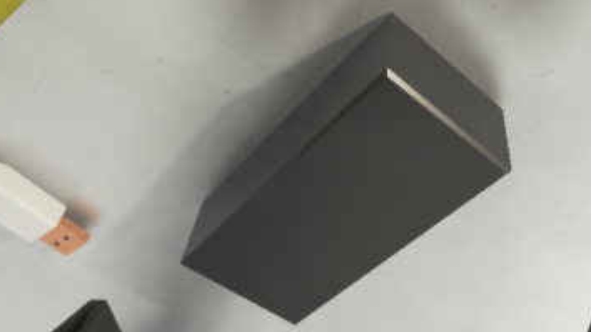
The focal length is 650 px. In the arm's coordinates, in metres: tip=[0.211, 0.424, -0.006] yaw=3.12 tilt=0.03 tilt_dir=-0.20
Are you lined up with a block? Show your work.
Block: at (351, 176)
Spot straight below the gripper: (364, 201)
Error right in the picture ≈ -0.003 m
Error up in the picture ≈ 0.009 m
Picture right, in the arm's axes = (cos(yaw), sin(yaw)) = (cos(3.12), sin(3.12)) = (-1.000, 0.022)
Picture up, in the arm's axes = (-sin(yaw), cos(yaw)) = (-0.022, -1.000)
Move = error right × picture right + error up × picture up = -0.003 × (-1.000, 0.022) + 0.009 × (-0.022, -1.000) = (0.003, -0.009) m
Goal = tip + move = (0.211, 0.424) + (0.003, -0.009) = (0.214, 0.415) m
Length of the move = √(0.003² + (-0.009)²) = 0.009 m
Lined up (within 0.02 m)? 0.009 < 0.02, so yes
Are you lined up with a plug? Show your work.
Plug: at (20, 206)
Spot straight below the gripper: (364, 201)
Error right in the picture ≈ -0.112 m
Error up in the picture ≈ -0.023 m
Picture right, in the arm's axes = (cos(yaw), sin(yaw)) = (cos(3.12), sin(3.12)) = (-1.000, 0.022)
Picture up, in the arm's axes = (-sin(yaw), cos(yaw)) = (-0.022, -1.000)
Move = error right × picture right + error up × picture up = -0.112 × (-1.000, 0.022) + (-0.023) × (-0.022, -1.000) = (0.113, 0.021) m
Goal = tip + move = (0.211, 0.424) + (0.113, 0.021) = (0.324, 0.445) m
Length of the move = √(0.113² + 0.021²) = 0.115 m
Lined up (within 0.02 m)? 0.115 ≥ 0.02, so no
